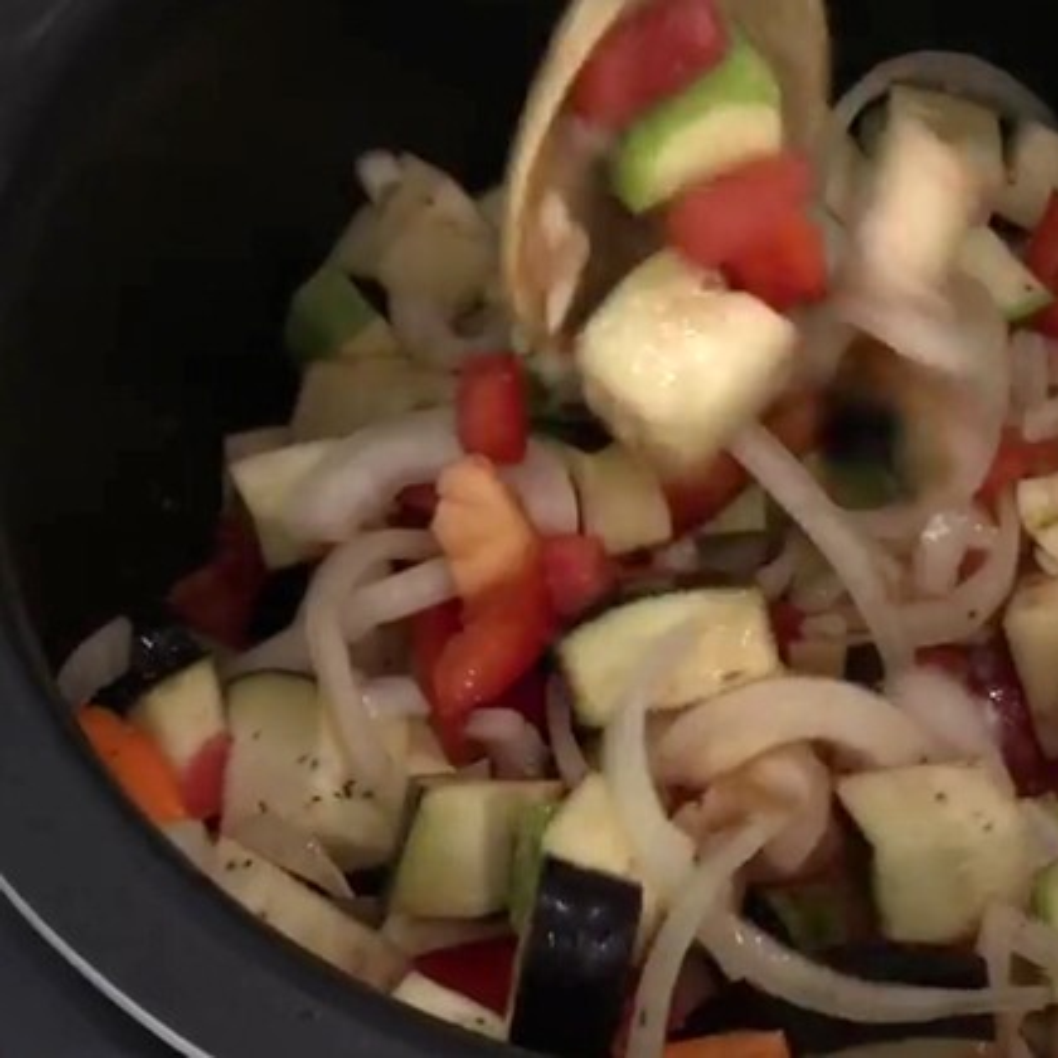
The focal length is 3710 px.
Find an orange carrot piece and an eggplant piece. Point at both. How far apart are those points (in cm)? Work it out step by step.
Orange carrot piece: at (134, 764), depth ≈ 54.2 cm
Eggplant piece: at (837, 1031), depth ≈ 52.9 cm
Difference in the image plane ≈ 10.9 cm
Depth difference = 54.2 - 52.9 = 1.3 cm
Distance = sqrt(difference in the image plane^2 + depth difference^2) = sqrt(10.9^2 + 1.3^2) = 11.0 cm
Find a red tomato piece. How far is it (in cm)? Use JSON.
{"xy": [734, 477], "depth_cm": 57.8}
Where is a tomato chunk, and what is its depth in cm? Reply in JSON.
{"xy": [739, 210], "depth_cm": 53.3}
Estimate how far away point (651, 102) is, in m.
0.53
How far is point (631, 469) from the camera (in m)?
0.57
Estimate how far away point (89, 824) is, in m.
0.47
